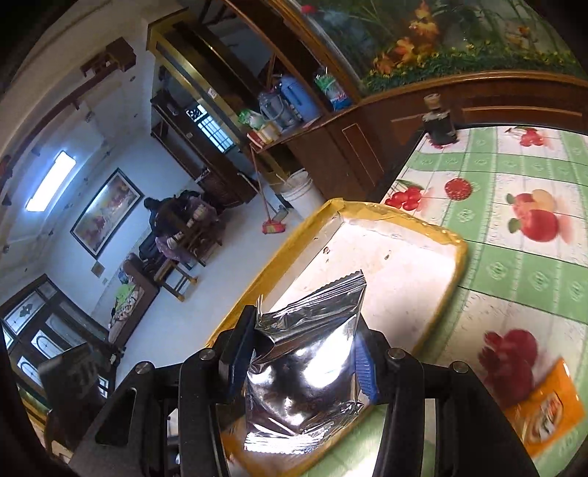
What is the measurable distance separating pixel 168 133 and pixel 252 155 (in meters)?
3.121

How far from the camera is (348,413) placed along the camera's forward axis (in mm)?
91

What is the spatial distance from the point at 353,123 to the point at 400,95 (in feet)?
1.139

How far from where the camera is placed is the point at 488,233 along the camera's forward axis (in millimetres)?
182

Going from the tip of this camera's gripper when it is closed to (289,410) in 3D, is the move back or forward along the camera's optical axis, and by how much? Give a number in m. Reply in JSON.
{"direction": "back", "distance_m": 0.039}

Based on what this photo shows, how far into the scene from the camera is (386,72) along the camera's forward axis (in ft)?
2.660

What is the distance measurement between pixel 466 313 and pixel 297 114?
62.09 inches

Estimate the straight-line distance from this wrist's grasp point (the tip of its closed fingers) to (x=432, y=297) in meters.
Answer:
0.136

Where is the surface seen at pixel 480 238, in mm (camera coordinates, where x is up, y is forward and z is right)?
(15, 186, 194)

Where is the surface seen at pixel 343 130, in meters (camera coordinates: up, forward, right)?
(0.710, 1.158, 0.251)

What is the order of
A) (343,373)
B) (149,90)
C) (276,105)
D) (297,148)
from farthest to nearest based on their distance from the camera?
(149,90) → (297,148) → (276,105) → (343,373)

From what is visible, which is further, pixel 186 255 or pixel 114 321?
pixel 114 321

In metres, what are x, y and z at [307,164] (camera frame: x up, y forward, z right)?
(0.635, 1.547, 0.053)

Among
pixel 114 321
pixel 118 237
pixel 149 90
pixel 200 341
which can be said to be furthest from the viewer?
pixel 118 237

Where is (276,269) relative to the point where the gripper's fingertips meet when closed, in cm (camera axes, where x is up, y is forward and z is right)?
(1.5, 15.0, -3.0)

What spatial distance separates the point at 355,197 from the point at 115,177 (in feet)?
15.563

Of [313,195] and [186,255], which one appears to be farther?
[186,255]

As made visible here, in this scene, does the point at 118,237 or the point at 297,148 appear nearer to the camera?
the point at 297,148

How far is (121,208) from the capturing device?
358.0cm

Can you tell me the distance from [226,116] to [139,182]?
334.9 centimetres

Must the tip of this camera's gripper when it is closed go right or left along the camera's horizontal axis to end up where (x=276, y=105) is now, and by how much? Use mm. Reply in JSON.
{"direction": "left", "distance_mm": 161}

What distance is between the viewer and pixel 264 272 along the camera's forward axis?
0.272 m

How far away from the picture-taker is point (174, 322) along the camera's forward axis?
7.789ft

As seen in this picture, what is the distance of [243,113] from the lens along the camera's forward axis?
155.3cm

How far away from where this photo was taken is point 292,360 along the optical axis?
0.314 ft

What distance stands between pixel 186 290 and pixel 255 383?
10.229 feet

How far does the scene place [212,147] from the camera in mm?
3176
